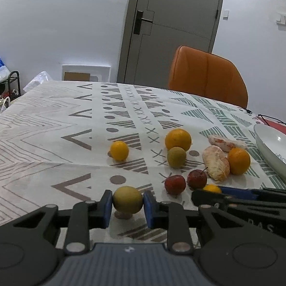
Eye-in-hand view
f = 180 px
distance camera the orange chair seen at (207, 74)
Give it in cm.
82 centimetres
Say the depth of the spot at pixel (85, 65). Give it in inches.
60 inches
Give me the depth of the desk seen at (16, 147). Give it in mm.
206 millimetres
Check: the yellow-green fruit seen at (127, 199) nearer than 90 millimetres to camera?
no
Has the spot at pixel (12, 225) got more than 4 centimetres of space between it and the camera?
yes
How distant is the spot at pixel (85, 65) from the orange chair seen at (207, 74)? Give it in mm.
1167 millimetres
